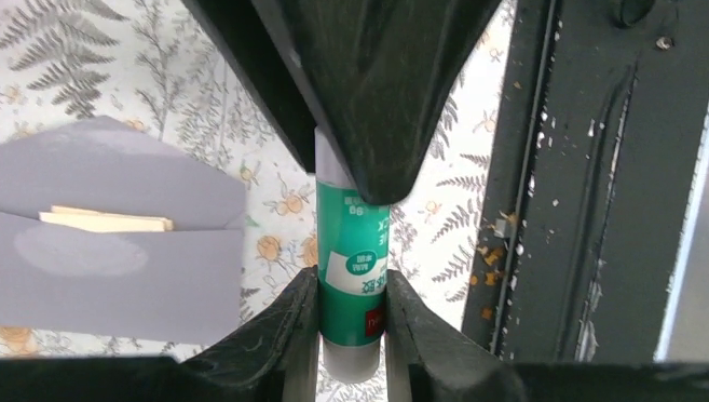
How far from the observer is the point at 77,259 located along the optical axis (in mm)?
355

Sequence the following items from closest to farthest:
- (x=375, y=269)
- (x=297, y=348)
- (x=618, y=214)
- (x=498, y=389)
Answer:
(x=498, y=389) < (x=297, y=348) < (x=375, y=269) < (x=618, y=214)

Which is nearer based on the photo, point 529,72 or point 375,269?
point 375,269

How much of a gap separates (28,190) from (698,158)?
1.653 ft

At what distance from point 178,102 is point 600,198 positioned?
0.322 meters

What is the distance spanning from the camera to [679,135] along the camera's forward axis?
0.338 metres

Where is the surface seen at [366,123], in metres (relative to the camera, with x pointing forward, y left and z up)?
(0.089, -0.002, 0.015)

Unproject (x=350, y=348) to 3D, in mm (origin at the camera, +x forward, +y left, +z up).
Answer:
(129, 1, -42)

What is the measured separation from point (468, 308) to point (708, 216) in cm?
19.3

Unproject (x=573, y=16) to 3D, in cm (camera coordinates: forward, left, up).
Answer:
(33.5, -15.8, 13.2)

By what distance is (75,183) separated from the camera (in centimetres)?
35.1

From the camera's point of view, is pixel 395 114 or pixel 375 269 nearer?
pixel 395 114

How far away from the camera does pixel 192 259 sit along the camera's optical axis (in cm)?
35.4

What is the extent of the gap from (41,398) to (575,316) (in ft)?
1.247

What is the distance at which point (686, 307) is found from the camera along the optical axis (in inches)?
13.71

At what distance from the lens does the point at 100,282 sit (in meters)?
0.356

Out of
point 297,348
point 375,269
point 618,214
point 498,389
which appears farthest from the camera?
point 618,214

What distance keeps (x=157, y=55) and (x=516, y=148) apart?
27.4 centimetres

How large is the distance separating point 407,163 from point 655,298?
341 millimetres

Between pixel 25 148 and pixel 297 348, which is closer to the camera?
pixel 297 348

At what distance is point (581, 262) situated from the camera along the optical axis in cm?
34.8

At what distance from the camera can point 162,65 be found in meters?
0.344

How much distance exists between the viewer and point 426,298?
0.354 m
